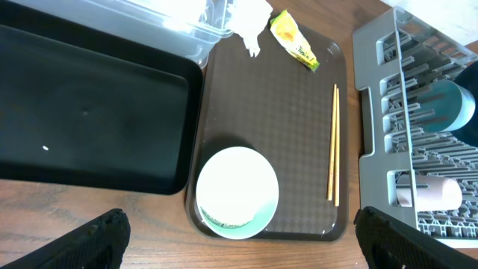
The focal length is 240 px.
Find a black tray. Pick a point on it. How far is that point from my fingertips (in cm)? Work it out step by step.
Where the fingertips would meet: at (238, 220), depth: about 9.5 cm
Black tray: at (101, 94), depth: about 31.5 cm
Ahead = object depth - fingertip depth = 31.5 - 9.5 = 22.0 cm
Right of the fingertips: about -18.1 cm
Down from the fingertips: about -8.6 cm
Total distance = sqrt(ahead^2 + right^2 + down^2) = sqrt(22.0^2 + (-18.1)^2 + (-8.6)^2) = 29.8 cm
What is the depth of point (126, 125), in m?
0.321
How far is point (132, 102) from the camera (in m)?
0.329
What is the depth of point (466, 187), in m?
0.614
